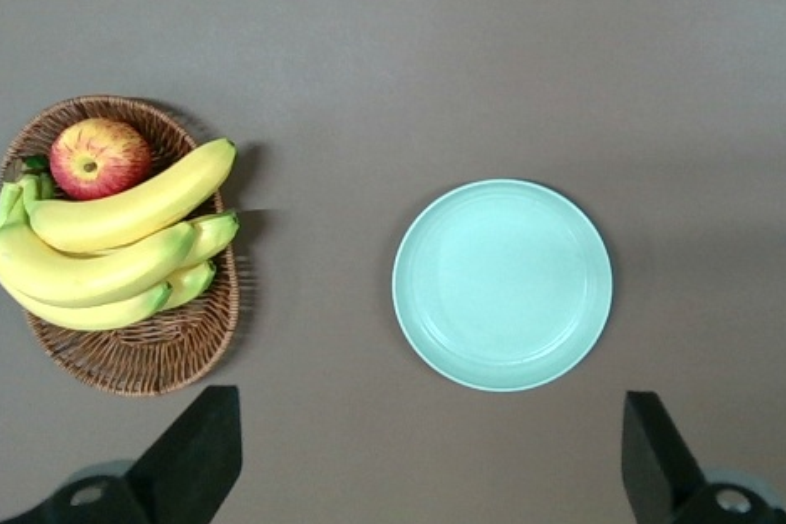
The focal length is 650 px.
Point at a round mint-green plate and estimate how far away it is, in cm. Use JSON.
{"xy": [500, 283], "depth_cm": 60.8}
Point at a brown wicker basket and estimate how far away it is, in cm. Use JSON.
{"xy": [151, 359], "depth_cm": 61.7}
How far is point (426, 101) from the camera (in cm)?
59.3
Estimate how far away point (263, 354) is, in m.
0.628
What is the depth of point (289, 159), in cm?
60.3
